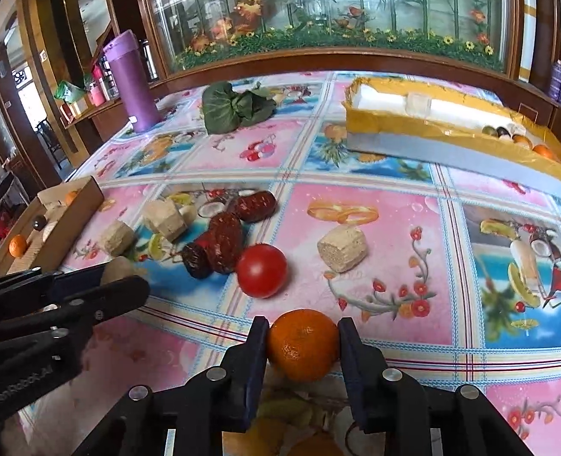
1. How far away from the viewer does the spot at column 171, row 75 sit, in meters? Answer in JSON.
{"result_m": 1.224}
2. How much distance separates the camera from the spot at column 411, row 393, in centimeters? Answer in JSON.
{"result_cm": 5.8}
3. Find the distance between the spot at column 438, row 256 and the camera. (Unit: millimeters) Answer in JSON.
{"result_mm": 154}
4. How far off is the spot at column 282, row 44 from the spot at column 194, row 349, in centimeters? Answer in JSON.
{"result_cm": 131.3}
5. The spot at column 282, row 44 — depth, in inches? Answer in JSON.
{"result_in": 40.8}
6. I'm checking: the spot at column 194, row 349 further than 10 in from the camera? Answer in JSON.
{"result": false}
